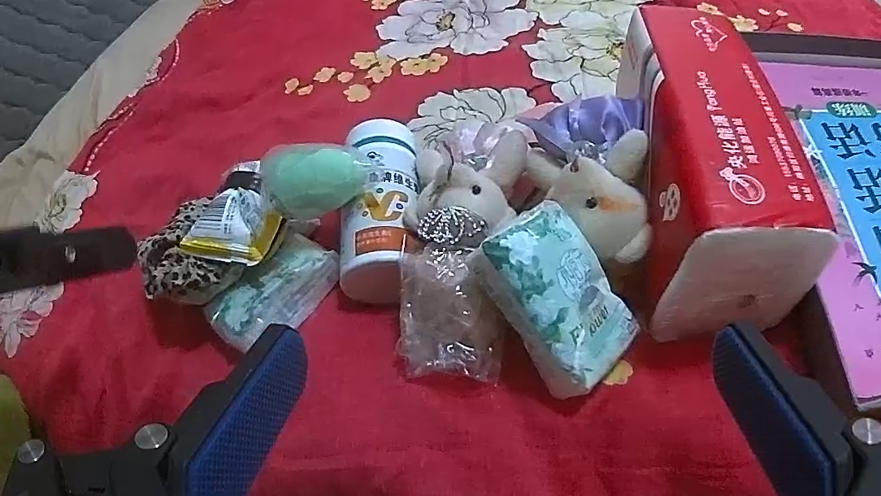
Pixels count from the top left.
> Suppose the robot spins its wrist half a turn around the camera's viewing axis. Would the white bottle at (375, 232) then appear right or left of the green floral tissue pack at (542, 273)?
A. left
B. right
B.
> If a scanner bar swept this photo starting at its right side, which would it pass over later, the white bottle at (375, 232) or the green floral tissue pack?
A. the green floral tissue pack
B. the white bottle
B.
